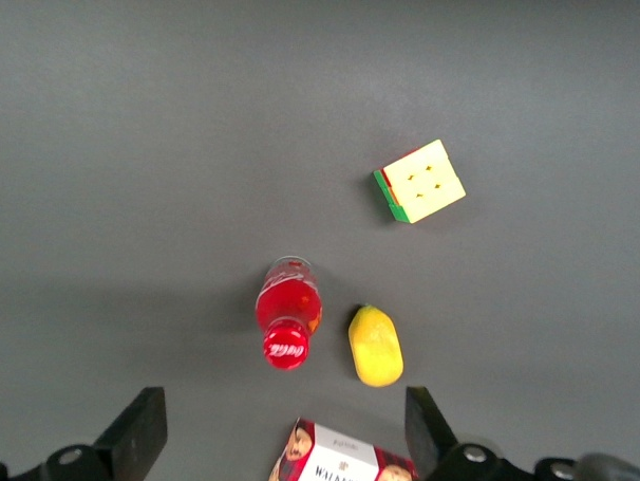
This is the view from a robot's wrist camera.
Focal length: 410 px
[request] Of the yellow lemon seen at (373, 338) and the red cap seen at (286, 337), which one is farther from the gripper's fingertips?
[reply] yellow lemon
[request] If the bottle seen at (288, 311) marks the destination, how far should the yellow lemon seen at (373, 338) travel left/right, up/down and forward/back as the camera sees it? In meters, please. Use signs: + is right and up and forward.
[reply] -0.077, +0.042, -0.110
